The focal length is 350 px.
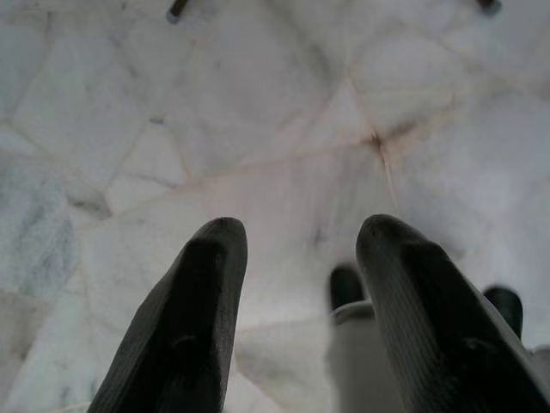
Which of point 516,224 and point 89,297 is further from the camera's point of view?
point 89,297

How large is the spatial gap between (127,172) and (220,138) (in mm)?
237

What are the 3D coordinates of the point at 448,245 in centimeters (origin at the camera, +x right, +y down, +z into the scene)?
(31.7, 6.7, 64.5)

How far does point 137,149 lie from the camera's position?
2.597ft

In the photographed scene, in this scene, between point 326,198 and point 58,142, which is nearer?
point 326,198

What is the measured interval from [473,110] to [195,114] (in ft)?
1.833

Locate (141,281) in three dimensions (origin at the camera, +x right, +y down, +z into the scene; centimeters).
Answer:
(-30.2, 16.0, 76.7)

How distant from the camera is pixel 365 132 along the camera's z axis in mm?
679

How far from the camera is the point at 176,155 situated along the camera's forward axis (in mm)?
760

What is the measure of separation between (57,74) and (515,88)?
3.343 feet

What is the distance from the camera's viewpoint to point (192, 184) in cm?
74.5

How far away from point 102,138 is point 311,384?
28.16 inches

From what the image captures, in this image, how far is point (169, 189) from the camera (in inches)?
29.83

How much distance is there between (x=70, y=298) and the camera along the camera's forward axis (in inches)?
31.83

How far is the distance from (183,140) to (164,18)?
0.314 meters

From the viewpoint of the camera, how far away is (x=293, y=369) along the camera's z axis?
690mm

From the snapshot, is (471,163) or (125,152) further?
(125,152)

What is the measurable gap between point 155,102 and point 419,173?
59.6 cm

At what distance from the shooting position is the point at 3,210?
85.9 centimetres

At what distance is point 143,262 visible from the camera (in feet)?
2.514

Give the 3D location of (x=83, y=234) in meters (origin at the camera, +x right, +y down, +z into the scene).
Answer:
(-0.451, 0.058, 0.804)
